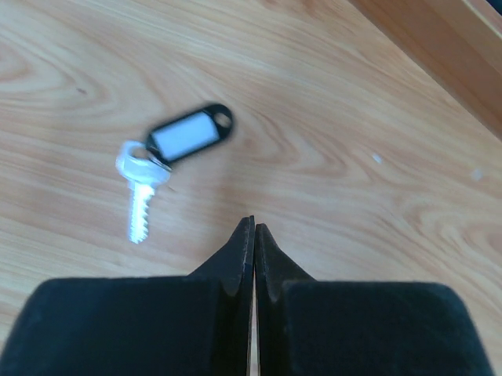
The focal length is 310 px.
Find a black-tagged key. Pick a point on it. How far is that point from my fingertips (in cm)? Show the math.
Where the fingertips would meet: pixel (254, 228), depth ≈ 14.9 cm
Black-tagged key: pixel (205, 127), depth ≈ 16.0 cm
Ahead = object depth − fingertip depth = 16.0 − 14.9 = 1.1 cm
Right of the fingertips ≈ -2.6 cm
Down from the fingertips ≈ -5.2 cm
Total distance = √(ahead² + right² + down²) = √(1.1² + (-2.6)² + (-5.2)²) = 5.9 cm
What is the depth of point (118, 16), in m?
0.15
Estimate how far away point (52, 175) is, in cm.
15.6
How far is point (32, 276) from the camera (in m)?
0.16
